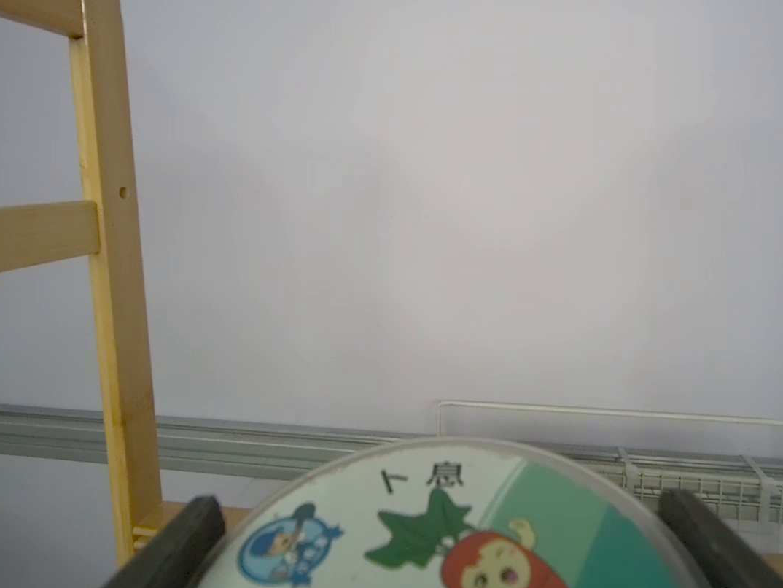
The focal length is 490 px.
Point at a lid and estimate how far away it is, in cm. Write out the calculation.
Location: (444, 562)
Edge pixels: (207, 563), (691, 563)
Size in pixels = 691 - 207 = 484 px
Actual size ≈ 7.9 cm
Distance from the camera = focal length * actual size / size in pixels = 490 * 7.9 / 484 = 8.0 cm
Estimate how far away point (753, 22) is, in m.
0.330
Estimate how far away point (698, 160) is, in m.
0.346
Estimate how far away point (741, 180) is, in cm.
34.3
